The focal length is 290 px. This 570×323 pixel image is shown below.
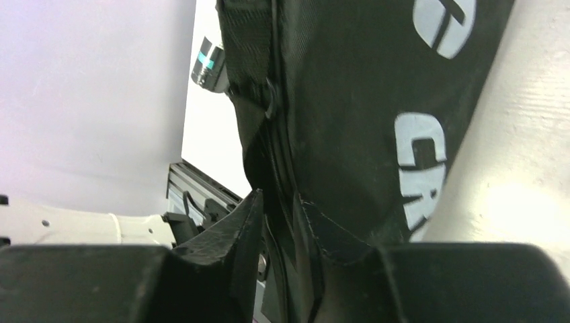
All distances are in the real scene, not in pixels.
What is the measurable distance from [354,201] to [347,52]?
0.288 ft

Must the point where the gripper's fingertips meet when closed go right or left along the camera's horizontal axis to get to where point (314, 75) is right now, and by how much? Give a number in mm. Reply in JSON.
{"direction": "right", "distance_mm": 19}

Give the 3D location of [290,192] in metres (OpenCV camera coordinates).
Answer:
(0.004, 0.016, 0.147)

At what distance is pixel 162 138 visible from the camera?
67.5 centimetres

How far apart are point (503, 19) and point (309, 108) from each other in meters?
0.191

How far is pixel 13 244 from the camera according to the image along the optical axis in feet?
0.796

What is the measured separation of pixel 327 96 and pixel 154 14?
0.577 meters

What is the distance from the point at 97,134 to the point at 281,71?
1.914 feet

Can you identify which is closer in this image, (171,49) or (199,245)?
(199,245)

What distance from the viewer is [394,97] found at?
0.597ft

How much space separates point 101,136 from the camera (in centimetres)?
58.5

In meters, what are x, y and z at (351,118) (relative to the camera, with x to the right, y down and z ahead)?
(0.039, -0.024, 0.165)

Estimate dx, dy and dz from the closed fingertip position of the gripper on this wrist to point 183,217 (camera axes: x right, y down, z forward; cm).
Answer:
(-15.3, 7.1, 31.1)

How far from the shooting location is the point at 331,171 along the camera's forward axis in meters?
0.164

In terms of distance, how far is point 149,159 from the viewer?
0.672 m

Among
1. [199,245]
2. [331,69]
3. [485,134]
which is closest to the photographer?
[199,245]

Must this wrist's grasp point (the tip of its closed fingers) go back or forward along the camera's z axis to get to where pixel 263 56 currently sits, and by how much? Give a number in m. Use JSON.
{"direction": "back", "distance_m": 0.027}

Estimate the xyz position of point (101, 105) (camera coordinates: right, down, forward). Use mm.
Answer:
(-356, -109, 568)

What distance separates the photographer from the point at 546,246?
0.705ft

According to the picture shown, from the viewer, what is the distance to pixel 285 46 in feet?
0.411

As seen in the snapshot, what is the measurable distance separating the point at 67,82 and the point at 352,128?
0.567m

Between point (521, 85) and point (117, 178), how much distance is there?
69.1cm

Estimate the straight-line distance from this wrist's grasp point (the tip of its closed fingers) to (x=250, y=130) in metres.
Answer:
0.037

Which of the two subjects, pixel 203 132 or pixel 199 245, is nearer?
pixel 199 245

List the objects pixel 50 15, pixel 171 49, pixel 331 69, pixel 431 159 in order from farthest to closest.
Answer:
pixel 171 49
pixel 50 15
pixel 431 159
pixel 331 69

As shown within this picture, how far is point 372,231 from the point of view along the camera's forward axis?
0.643ft

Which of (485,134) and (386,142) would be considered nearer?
(386,142)
